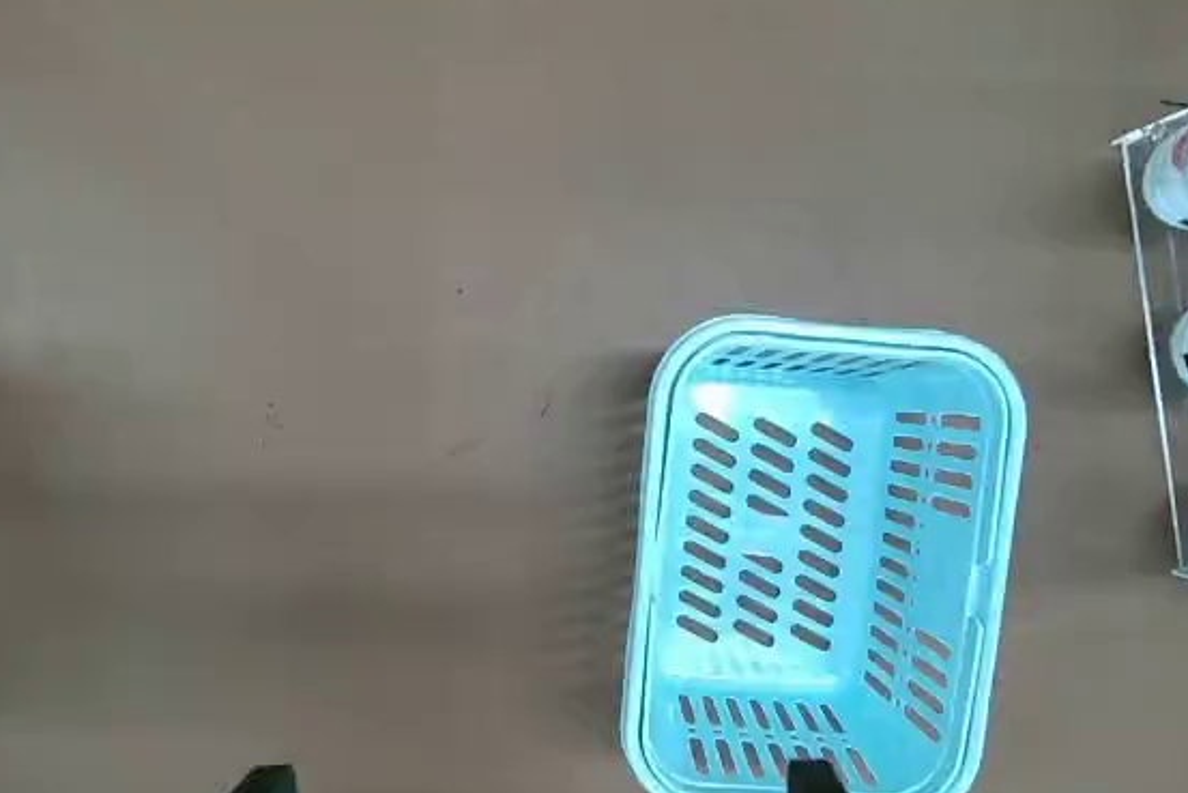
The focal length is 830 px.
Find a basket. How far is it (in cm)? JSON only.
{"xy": [834, 467], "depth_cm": 57.4}
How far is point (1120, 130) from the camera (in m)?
0.571
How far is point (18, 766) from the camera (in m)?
0.603
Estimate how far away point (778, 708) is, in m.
0.573
